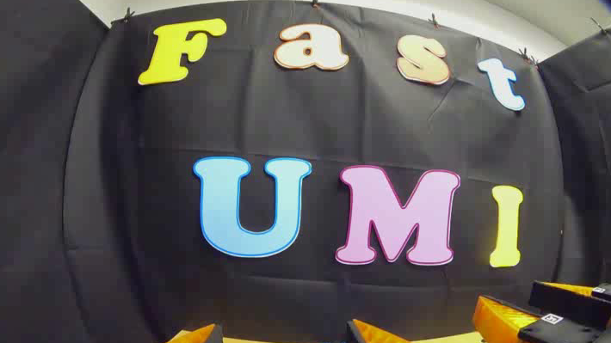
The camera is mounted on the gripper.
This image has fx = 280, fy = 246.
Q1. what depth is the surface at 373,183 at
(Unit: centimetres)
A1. 71.4 cm

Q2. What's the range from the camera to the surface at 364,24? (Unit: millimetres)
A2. 794 mm

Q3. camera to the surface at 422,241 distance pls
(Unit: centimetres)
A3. 68.8 cm

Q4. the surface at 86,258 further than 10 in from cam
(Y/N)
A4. Y

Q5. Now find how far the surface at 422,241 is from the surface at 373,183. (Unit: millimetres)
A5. 228 mm

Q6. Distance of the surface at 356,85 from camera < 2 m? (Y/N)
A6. Y

